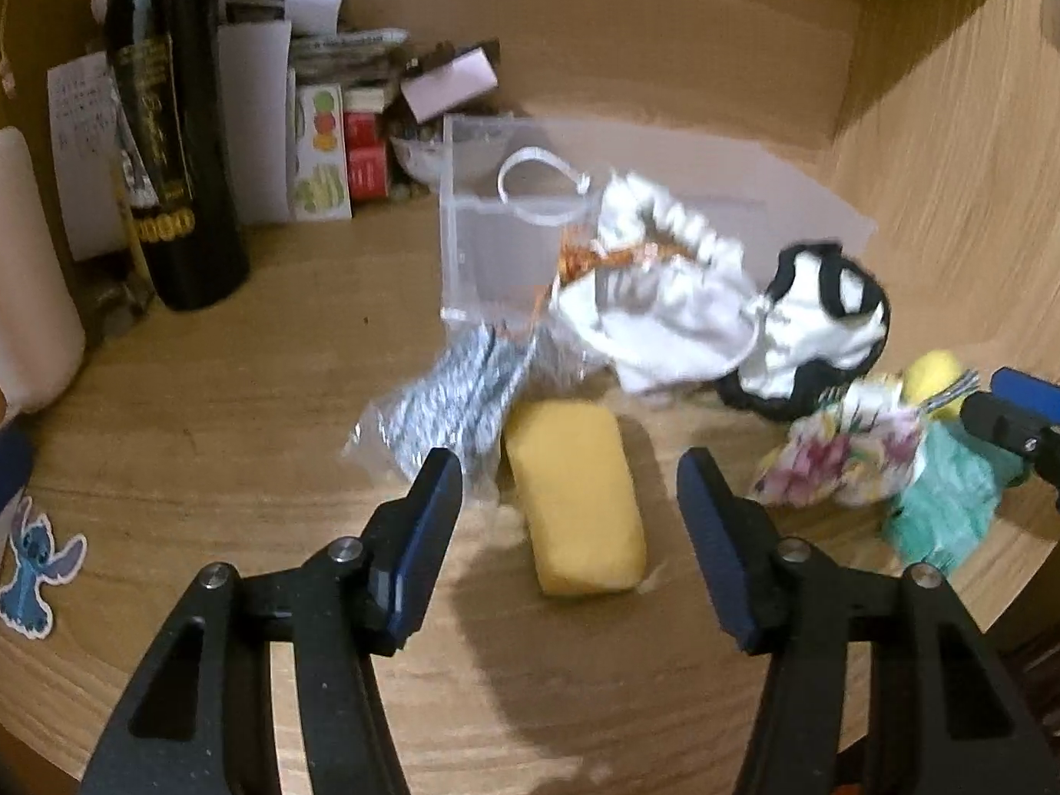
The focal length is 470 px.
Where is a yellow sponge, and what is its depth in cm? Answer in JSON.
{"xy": [564, 447], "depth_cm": 14.8}
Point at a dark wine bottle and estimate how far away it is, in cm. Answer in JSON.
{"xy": [193, 260], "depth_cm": 20.6}
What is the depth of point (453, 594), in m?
0.132
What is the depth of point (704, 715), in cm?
10.4
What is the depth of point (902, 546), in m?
0.143
